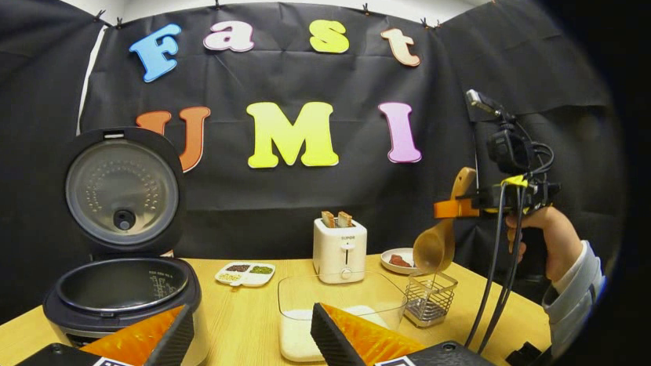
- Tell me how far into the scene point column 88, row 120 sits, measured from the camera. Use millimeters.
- Approximately 679 millimeters.
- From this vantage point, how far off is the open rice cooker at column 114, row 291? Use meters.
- Roughly 0.265 meters from the viewpoint.
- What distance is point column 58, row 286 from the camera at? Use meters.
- 0.146 meters or so.
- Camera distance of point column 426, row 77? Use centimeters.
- Its depth is about 98.9 centimeters.
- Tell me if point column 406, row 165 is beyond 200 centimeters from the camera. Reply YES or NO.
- NO.
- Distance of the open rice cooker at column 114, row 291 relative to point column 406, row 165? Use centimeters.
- 101.4 centimeters or so.
